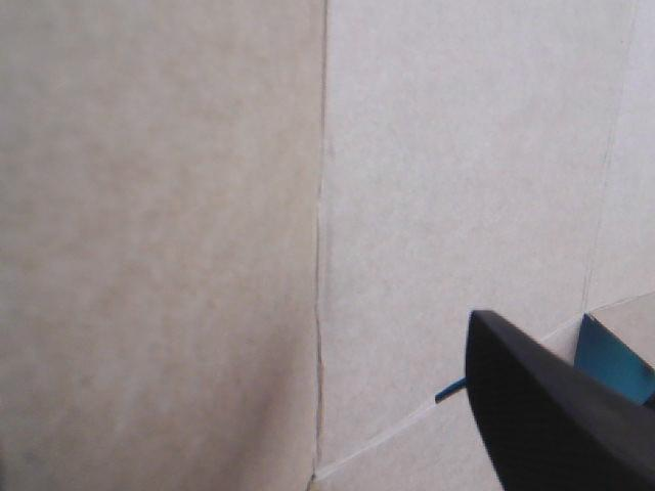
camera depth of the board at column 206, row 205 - 0.122 m
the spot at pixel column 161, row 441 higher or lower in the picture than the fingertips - Lower
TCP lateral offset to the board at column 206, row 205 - Left by 0.030 m
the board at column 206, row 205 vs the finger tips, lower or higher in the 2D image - Higher
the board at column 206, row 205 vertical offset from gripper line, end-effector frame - Up by 0.032 m
